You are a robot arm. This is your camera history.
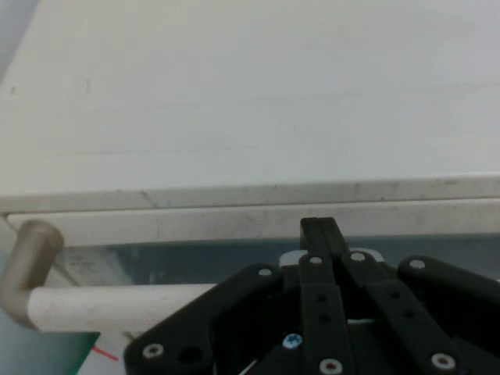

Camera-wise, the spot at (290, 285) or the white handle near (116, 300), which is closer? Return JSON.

{"answer": "spot at (290, 285)"}

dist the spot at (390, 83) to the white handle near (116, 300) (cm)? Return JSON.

{"answer_cm": 16.1}

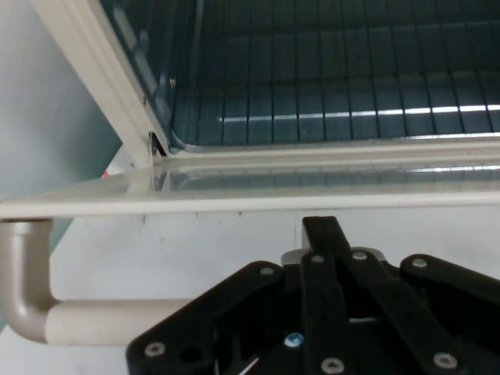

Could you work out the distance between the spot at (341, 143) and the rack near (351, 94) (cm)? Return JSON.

{"answer_cm": 5.6}

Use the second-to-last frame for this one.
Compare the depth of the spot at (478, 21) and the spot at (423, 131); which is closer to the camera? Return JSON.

{"answer": "spot at (423, 131)"}

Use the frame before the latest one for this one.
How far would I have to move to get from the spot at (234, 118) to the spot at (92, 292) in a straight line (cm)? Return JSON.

{"answer_cm": 10.3}

